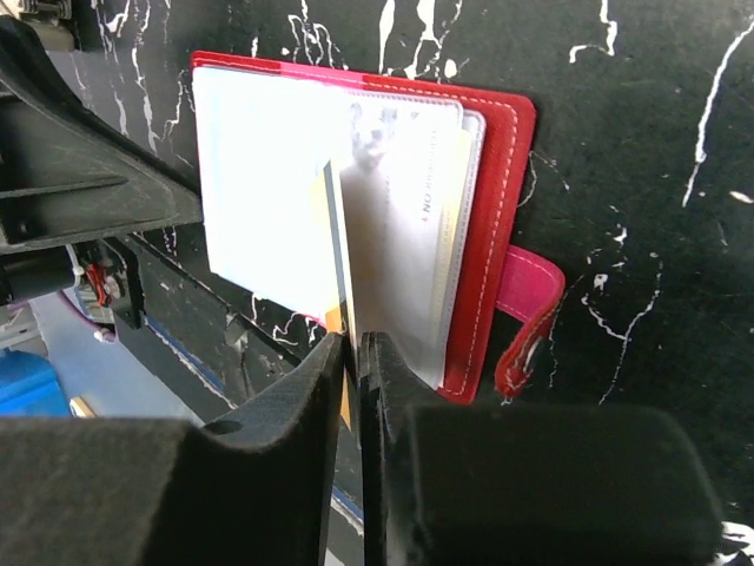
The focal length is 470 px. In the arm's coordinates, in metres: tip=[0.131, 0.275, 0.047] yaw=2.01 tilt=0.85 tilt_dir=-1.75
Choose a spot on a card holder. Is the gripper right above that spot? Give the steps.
Card holder: at (503, 276)
Where the gripper would land: (388, 320)
Gap right in the picture ≈ 0.035 m
Gap up in the picture ≈ 0.023 m
Picture right, in the arm's axes = (cos(yaw), sin(yaw)) = (cos(2.01), sin(2.01)) = (-0.425, 0.905)
Picture up, in the arm's axes = (-sin(yaw), cos(yaw)) = (-0.905, -0.425)
Move = gap right × picture right + gap up × picture up = 0.035 × (-0.425, 0.905) + 0.023 × (-0.905, -0.425) = (-0.036, 0.022) m
Goal = tip + move = (0.131, 0.275) + (-0.036, 0.022) = (0.095, 0.297) m
Length of the move = √((-0.036)² + 0.022²) = 0.042 m
Lined up (within 0.02 m)? 0.042 ≥ 0.02, so no
